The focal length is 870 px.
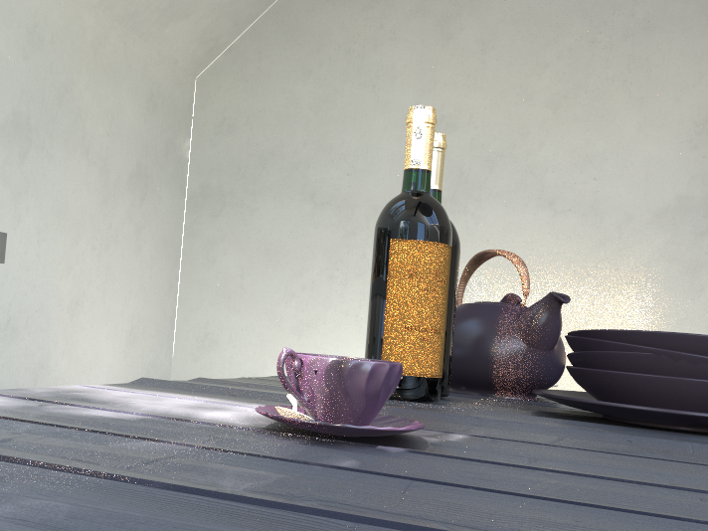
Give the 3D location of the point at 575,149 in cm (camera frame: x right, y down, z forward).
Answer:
(113, -59, 468)

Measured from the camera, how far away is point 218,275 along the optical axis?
512cm

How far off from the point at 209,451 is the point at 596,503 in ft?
0.63

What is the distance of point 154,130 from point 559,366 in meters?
3.86

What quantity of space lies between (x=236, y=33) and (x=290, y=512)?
5134mm

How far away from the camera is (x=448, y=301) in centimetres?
113

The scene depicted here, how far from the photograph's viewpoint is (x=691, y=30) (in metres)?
4.60

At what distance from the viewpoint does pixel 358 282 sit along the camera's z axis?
4.90 meters

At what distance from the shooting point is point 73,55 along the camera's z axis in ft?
13.2

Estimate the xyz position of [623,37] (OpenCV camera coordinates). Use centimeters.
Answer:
(136, -116, 468)

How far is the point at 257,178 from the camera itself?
5.12 metres

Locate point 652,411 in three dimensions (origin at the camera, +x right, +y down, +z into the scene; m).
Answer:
(0.29, 0.15, 0.91)

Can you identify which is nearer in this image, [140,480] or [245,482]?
[140,480]

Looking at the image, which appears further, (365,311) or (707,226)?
(365,311)

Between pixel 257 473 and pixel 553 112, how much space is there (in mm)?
4552

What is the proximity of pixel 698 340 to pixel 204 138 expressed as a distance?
180 inches

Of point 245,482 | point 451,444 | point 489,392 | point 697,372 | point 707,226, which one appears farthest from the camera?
point 707,226

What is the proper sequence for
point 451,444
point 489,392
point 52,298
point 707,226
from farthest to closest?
point 707,226, point 52,298, point 489,392, point 451,444

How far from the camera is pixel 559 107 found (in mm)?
4721

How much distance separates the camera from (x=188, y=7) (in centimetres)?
468

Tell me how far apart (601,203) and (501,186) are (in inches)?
19.6

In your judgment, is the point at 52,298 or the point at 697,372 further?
the point at 52,298

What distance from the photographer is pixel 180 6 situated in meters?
4.63
